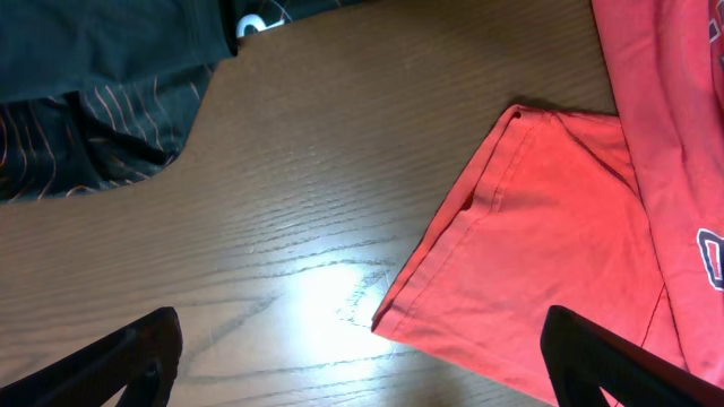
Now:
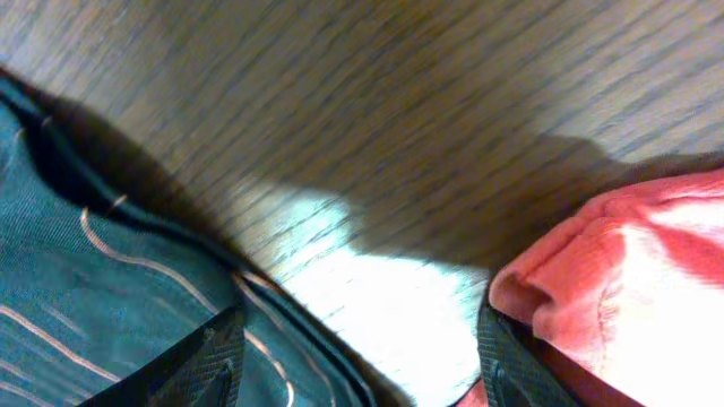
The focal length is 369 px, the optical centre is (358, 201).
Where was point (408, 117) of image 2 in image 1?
[502, 67]
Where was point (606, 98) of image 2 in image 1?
[562, 81]
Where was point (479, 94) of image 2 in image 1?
[526, 67]
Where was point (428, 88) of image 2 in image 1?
[512, 60]
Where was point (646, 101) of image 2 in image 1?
[573, 86]
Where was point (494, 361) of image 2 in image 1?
on the gripper
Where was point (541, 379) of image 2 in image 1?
on the gripper
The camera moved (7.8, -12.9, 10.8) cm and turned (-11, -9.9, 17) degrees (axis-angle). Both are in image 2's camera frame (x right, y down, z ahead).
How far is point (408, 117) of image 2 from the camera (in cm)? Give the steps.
In image 1: (502, 67)
Lens distortion: small
Corrected for the turn = (502, 67) rotated by (11, 9.9, -17) degrees = (534, -92)
Shift in y = -92 - 117 = -209 px
Pixels from centre = -92 - 201 = -293 px
Depth = (focal length * move down - pixels from centre * move ahead) / shift = (369 * (-12.9) - (-293) * 10.8) / (-209) = (-4760.1 - (-3164.4)) / (-209) = -1595.7 / (-209) = 7.6 cm
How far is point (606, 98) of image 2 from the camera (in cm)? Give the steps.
In image 1: (562, 81)
Lens distortion: small
Corrected for the turn = (562, 81) rotated by (11, 9.9, -17) degrees = (615, -105)
Shift in y = -105 - 98 = -203 px
Pixels from centre = -105 - 201 = -306 px
Depth = (focal length * move down - pixels from centre * move ahead) / shift = (369 * (-12.9) - (-306) * 10.8) / (-203) = (-4760.1 - (-3304.8)) / (-203) = -1455.3 / (-203) = 7.2 cm
